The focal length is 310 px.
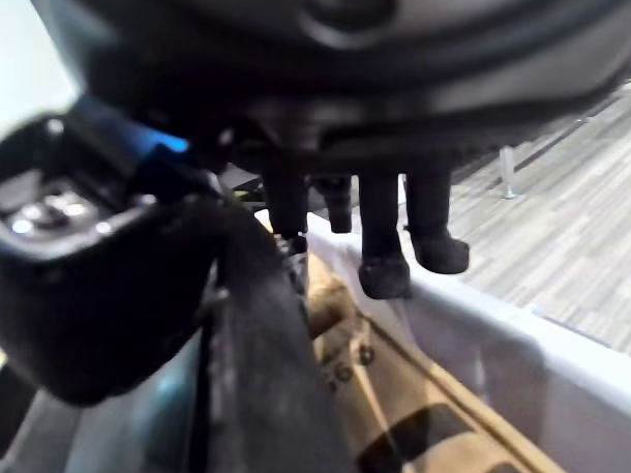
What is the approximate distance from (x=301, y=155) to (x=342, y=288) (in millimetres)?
83

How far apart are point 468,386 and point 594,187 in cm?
134.3

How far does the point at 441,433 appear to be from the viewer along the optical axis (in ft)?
0.262

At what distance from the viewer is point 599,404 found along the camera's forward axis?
0.241 ft

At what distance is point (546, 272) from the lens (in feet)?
2.730

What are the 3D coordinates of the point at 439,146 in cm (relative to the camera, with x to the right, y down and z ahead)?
(2.4, -1.7, 6.1)

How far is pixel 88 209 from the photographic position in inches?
1.79

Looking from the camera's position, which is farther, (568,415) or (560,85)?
(568,415)

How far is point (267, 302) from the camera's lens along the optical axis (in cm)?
5.3

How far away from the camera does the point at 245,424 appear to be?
0.040 meters

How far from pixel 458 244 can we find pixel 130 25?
10.0 centimetres

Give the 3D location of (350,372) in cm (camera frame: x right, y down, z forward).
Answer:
(1.1, 4.4, 10.0)

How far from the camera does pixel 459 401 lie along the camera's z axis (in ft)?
0.277

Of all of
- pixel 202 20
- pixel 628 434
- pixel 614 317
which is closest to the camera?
pixel 202 20

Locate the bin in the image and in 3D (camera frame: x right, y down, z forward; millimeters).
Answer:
[500,349], at (58, 35, 97)

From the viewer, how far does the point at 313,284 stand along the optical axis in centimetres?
13.5

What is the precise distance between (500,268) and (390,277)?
945 mm

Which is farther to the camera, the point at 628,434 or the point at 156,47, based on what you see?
the point at 628,434

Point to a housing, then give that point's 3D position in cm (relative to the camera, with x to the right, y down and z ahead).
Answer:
[257,338], at (-0.9, 1.6, 4.7)
